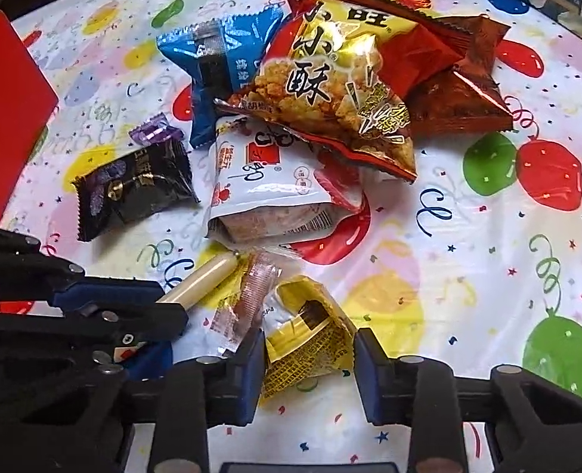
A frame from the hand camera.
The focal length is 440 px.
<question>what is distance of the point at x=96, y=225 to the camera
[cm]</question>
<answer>I'd say 23.4 cm.</answer>
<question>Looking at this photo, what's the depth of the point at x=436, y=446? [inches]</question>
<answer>Close to 2.4 in.</answer>
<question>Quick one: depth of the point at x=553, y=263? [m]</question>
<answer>The depth is 0.187 m.</answer>
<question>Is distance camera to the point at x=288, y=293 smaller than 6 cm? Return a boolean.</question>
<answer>False</answer>
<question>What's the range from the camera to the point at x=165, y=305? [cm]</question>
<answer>Roughly 19.3 cm from the viewpoint.</answer>
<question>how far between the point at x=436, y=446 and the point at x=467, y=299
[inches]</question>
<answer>Approximately 5.5 in.</answer>
